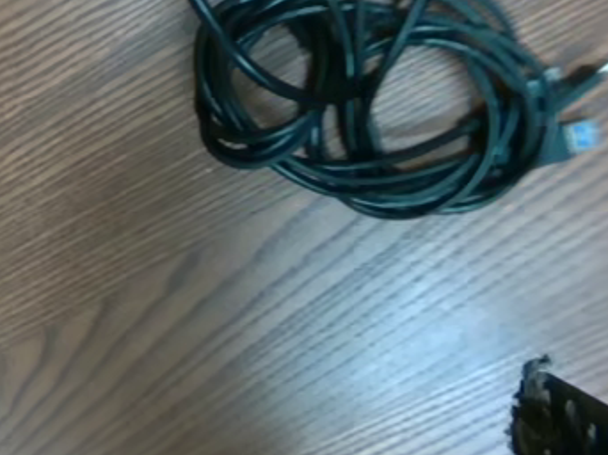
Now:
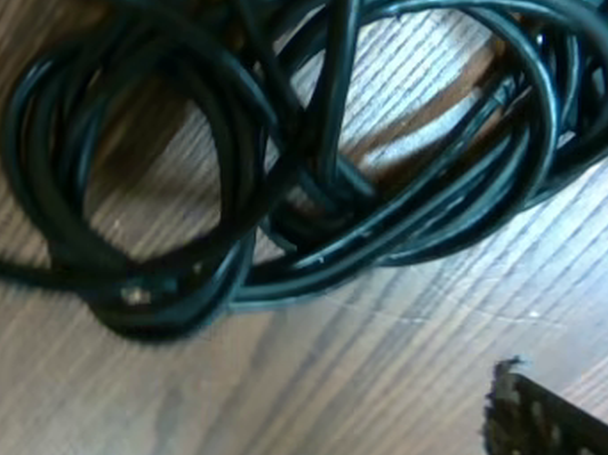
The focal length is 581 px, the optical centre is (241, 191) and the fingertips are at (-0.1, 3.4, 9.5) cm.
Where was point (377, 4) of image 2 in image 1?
[421, 35]
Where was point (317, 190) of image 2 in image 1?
[352, 124]
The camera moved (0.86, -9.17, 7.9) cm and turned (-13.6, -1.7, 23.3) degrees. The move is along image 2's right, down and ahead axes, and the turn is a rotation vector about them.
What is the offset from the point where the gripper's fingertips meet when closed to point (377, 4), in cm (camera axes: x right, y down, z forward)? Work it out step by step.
Same point in image 1: (421, 35)
Lens distortion: small
Without the rotation = (421, 35) rotated by (13.6, 1.7, -23.3) degrees = (345, -197)
Parallax in y = -197 - 4 = -201 px
Pixels from centre = -197 - 191 = -388 px
Depth = (focal length * move down - pixels from centre * move ahead) / parallax = (581 * (-9.17) - (-388) * 7.9) / (-201) = (-5327.77 - (-3065.2)) / (-201) = -2262.57 / (-201) = 11.3 cm
Right of the camera = (x - centre x) * depth / focal length = (377 - 241) * 11.3 / 581 = 2.6 cm
Down from the camera = (y - centre y) * depth / focal length = (4 - 191) * 11.3 / 581 = -3.6 cm
From the fingertips = (right, down, depth) - fingertips = (2.6, -3.6, 11.3) - (-0.1, 3.4, 9.5) = (2.7, -7.0, 1.8) cm
Is that point where the fingertips would close? no
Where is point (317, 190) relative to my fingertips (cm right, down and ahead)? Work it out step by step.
Same point in image 1: (352, 124)
Lens distortion: small
Without the rotation = (352, 124) rotated by (13.6, 1.7, -23.3) degrees = (310, -66)
Parallax in y = -66 - 190 = -256 px
Pixels from centre = -66 - 191 = -257 px
Depth = (focal length * move down - pixels from centre * move ahead) / parallax = (581 * (-9.17) - (-257) * 7.9) / (-256) = (-5327.77 - (-2030.3)) / (-256) = -3297.47 / (-256) = 12.9 cm
Right of the camera = (x - centre x) * depth / focal length = (317 - 241) * 12.9 / 581 = 1.7 cm
Down from the camera = (y - centre y) * depth / focal length = (190 - 191) * 12.9 / 581 = 0.0 cm
From the fingertips = (right, down, depth) - fingertips = (1.7, 0.0, 12.9) - (-0.1, 3.4, 9.5) = (1.8, -3.4, 3.4) cm
Is that point where the fingertips would close? no
